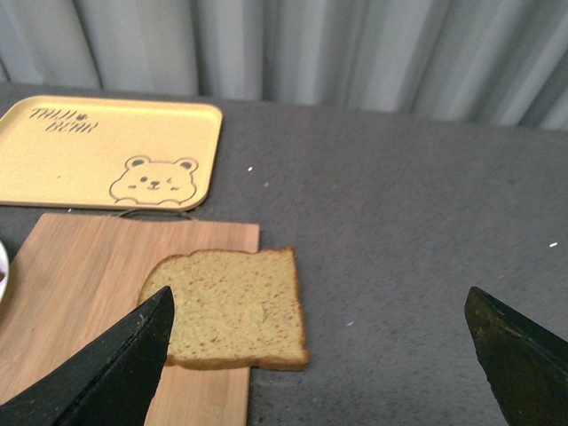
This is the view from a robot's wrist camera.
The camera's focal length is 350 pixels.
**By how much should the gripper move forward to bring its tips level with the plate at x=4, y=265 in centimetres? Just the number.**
17.6

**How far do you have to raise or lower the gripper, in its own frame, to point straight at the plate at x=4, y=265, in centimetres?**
12.7 down

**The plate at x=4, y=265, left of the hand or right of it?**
left

